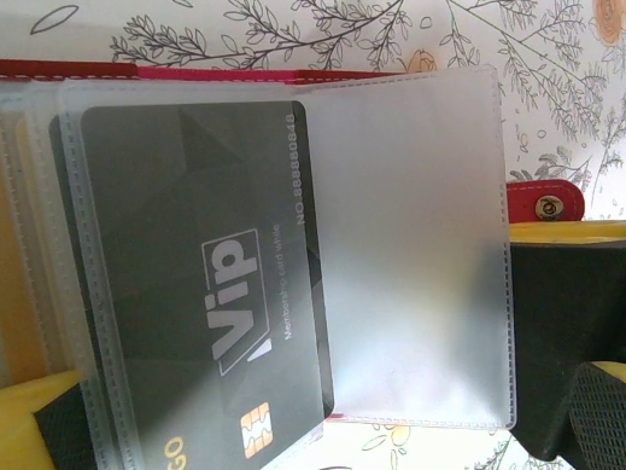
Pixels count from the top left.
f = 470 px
Check whether the distance from the camera to the surface at (218, 175) is below 6 centimeters.
No

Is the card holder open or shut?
The card holder is open, with its clear sleeves showing.

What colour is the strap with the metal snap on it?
Red

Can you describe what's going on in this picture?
A card holder with clear plastic sleeves lies on a surface with a botanical line-drawing pattern, and a dark card marked "Vip" sits in one of the sleeves. Black and yellow gripper parts reach in from the lower left and the right side.

